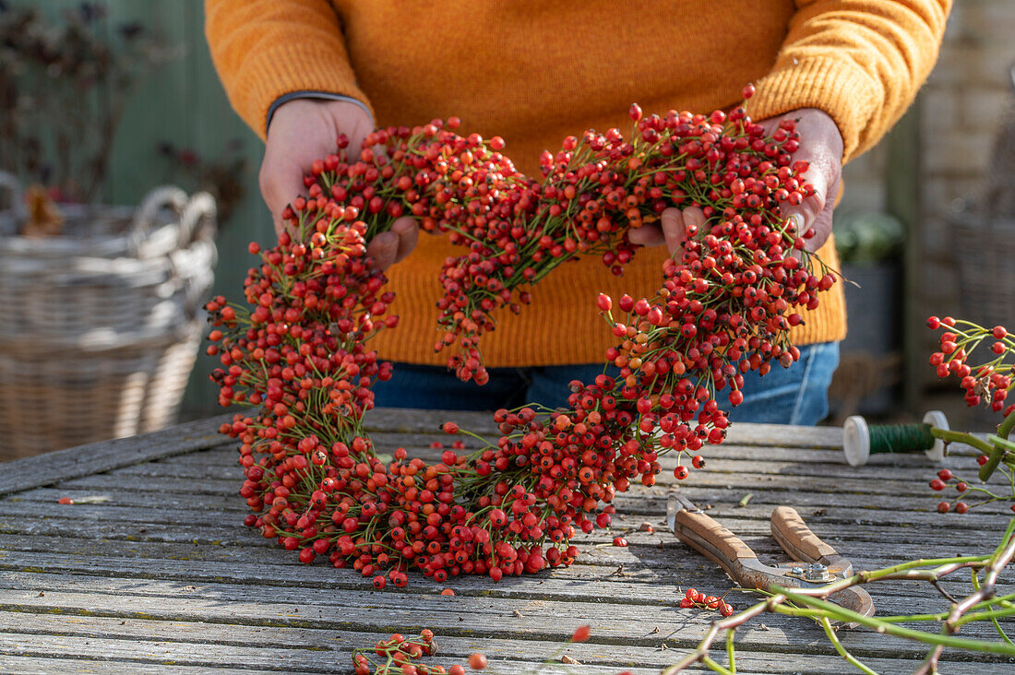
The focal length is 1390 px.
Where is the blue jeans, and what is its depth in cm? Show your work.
Position in the image: (552, 386)
Edges: (374, 386), (829, 383)
Span in pixels = √((829 - 374)² + (386 - 383)²) = 455 px
True span ≈ 40.7 cm
Depth = focal length × true span / span in pixels = 1390 × 40.7 / 455 = 124.3 cm
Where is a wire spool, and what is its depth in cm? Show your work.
Position in the image: (892, 439)
Edges: (842, 442), (947, 430)
Span in pixels = √((947 - 842)² + (442 - 430)²) = 106 px
True span ≈ 8.4 cm
Depth = focal length × true span / span in pixels = 1390 × 8.4 / 106 = 110.2 cm
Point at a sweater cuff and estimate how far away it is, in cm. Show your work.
Position in the image: (292, 80)
Edges: (237, 91), (352, 68)
Span in pixels = √((352 - 237)² + (91 - 68)²) = 117 px
True span ≈ 9.4 cm
Depth = focal length × true span / span in pixels = 1390 × 9.4 / 117 = 111.7 cm
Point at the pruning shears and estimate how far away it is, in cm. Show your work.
Position in the image: (760, 574)
Edges: (667, 516), (870, 596)
Span in pixels = √((870 - 667)² + (596 - 516)²) = 218 px
True span ≈ 14.5 cm
Depth = focal length × true span / span in pixels = 1390 × 14.5 / 218 = 92.5 cm
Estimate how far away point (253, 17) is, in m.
1.201
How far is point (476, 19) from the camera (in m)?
1.155
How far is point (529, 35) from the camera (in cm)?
116.4
